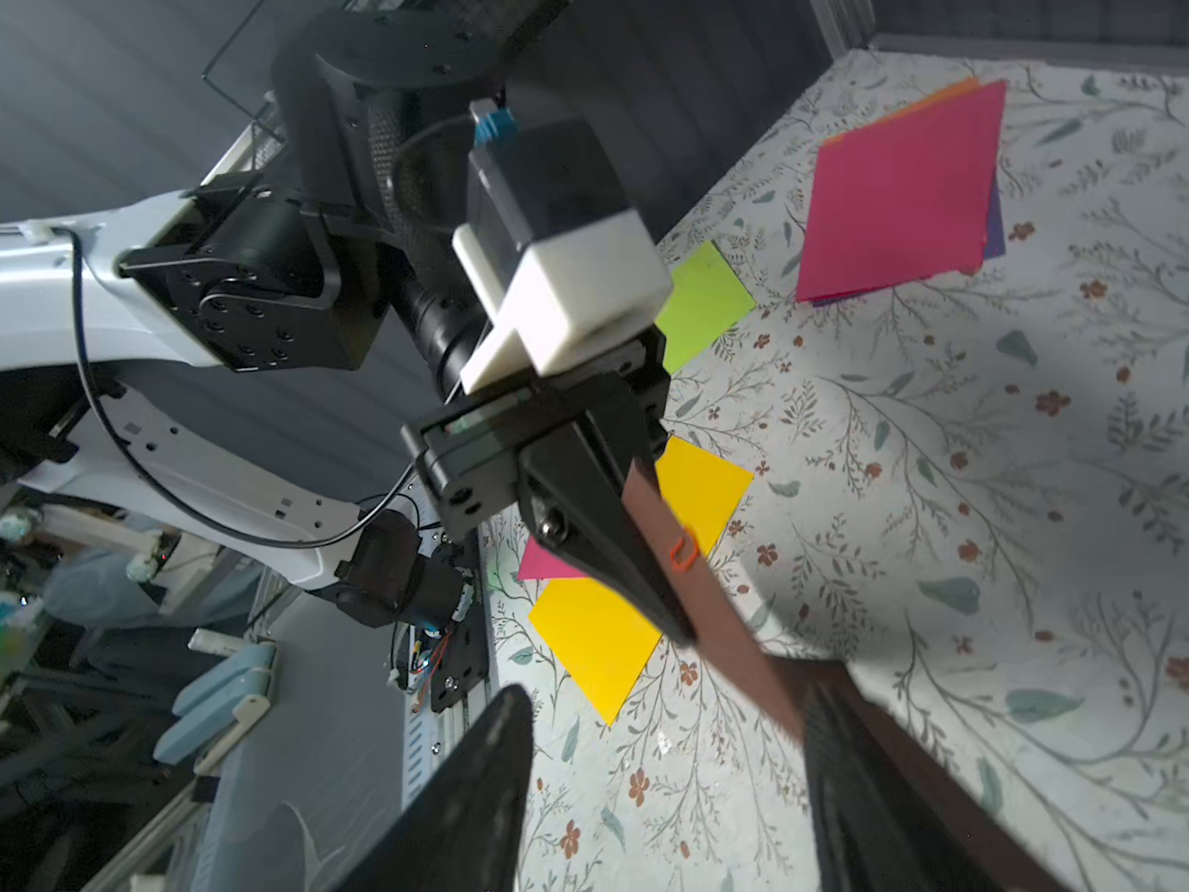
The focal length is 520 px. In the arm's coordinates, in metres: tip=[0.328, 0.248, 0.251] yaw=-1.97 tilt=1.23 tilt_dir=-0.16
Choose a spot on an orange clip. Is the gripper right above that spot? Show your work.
Orange clip: at (682, 565)
Going straight down, the gripper lands at: (952, 825)
Offset right in the image ~ -0.022 m
Offset up in the image ~ 0.048 m
Image right, in the arm's axes = (cos(yaw), sin(yaw)) = (cos(-1.97), sin(-1.97)) = (-0.389, -0.921)
Image up, in the arm's axes = (-sin(yaw), cos(yaw)) = (0.921, -0.389)
Move = offset right * image right + offset up * image up = -0.022 * (-0.389, -0.921) + 0.048 * (0.921, -0.389) = (0.053, 0.002) m
New position = tip + move = (0.328, 0.248) + (0.053, 0.002) = (0.381, 0.250) m
Distance to move = sqrt(0.053**2 + 0.002**2) = 0.053 m
Lined up (within 0.02 m)? 0.053 >= 0.02, so no
